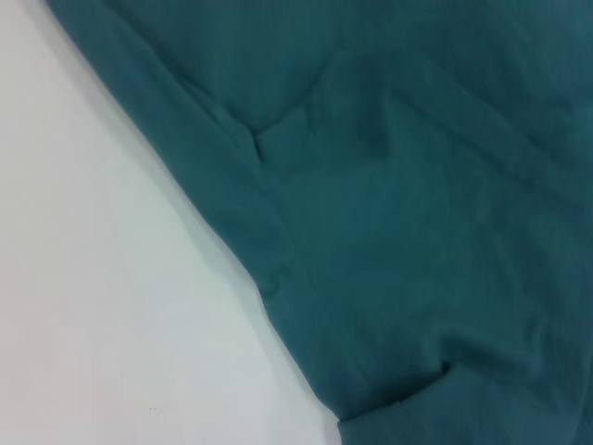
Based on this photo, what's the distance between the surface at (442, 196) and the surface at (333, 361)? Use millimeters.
Straight line: 97 millimeters.
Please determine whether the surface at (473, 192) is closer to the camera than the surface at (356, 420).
No
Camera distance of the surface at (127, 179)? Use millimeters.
It's 248 millimeters away.
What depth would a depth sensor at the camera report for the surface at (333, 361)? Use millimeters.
Roughly 227 millimeters from the viewpoint.
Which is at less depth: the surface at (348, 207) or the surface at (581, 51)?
The surface at (348, 207).
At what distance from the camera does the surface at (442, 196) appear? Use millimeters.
269 millimeters or so.
